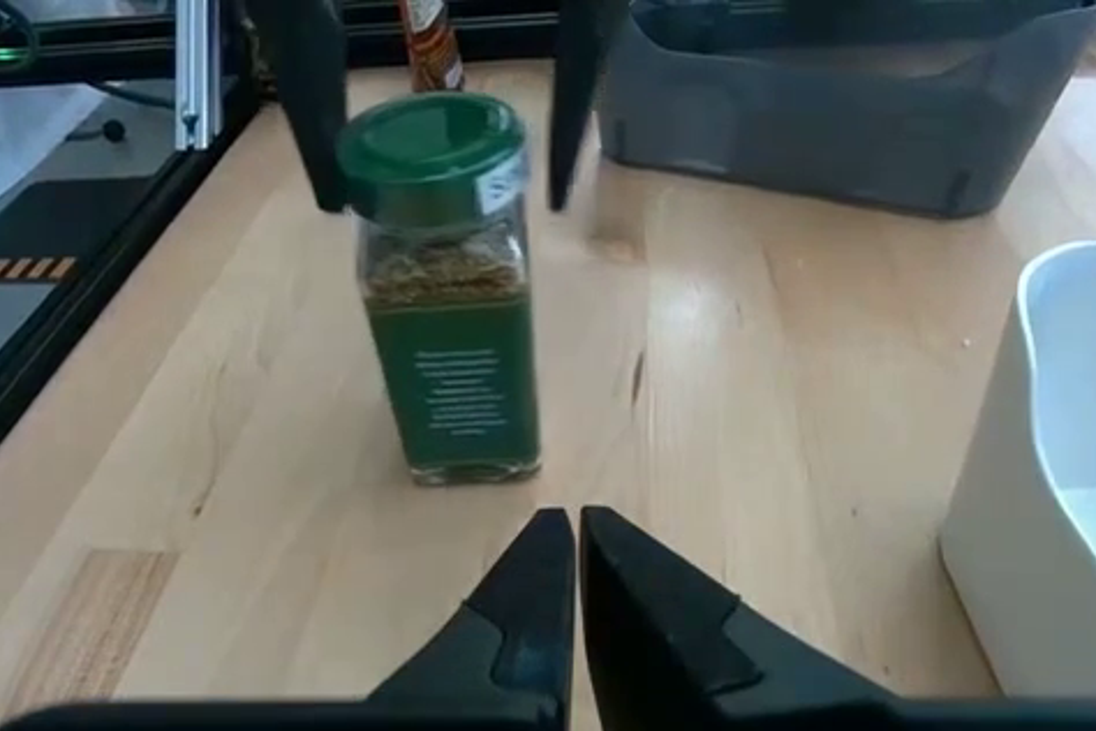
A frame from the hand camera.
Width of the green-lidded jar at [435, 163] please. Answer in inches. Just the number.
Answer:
1.6
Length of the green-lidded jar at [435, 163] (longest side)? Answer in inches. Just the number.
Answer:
4.3
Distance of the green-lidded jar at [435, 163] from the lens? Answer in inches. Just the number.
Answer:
6.5
